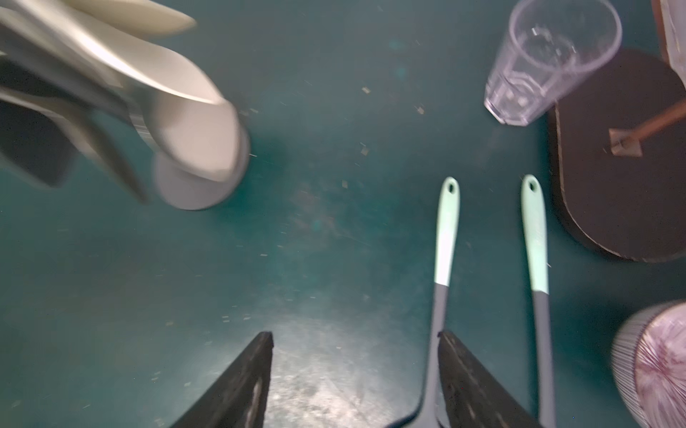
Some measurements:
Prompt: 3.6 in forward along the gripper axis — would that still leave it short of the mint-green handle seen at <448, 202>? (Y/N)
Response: Y.

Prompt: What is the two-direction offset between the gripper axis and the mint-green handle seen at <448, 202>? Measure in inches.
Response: 4.2 in to the right, 1.0 in down.

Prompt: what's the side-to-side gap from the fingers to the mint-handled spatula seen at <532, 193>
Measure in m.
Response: 0.191 m to the right.

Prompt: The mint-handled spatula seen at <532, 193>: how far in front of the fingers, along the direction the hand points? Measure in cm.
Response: Approx. 17.5 cm.

